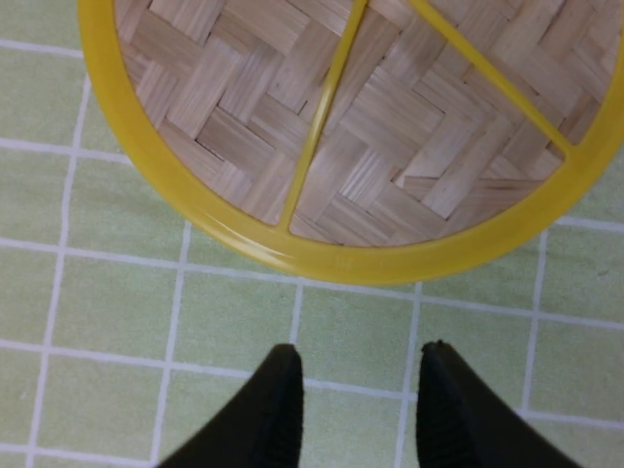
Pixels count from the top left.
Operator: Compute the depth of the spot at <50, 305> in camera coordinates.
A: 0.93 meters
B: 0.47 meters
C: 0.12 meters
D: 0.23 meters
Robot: D
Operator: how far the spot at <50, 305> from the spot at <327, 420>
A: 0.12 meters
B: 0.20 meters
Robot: A
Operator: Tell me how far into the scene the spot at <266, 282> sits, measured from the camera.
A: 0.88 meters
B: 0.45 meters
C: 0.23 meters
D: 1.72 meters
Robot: C
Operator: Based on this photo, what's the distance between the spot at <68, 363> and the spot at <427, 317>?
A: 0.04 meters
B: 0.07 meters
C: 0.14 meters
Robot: C
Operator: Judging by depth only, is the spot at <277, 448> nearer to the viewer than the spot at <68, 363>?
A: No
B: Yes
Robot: B
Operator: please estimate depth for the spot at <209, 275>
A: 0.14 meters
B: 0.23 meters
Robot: B
